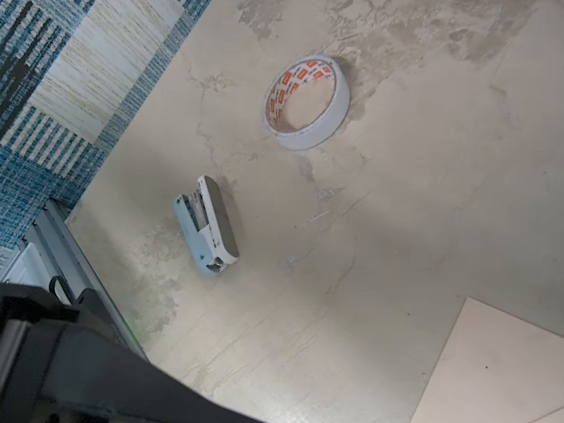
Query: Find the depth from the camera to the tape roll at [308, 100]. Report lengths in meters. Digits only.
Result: 0.441
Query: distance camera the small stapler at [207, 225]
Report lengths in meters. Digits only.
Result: 0.414
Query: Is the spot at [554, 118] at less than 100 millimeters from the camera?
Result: No.
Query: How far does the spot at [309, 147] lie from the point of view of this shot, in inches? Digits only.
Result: 16.4
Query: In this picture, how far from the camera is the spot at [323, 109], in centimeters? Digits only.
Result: 42.6
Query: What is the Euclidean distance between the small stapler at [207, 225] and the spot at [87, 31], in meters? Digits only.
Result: 0.369
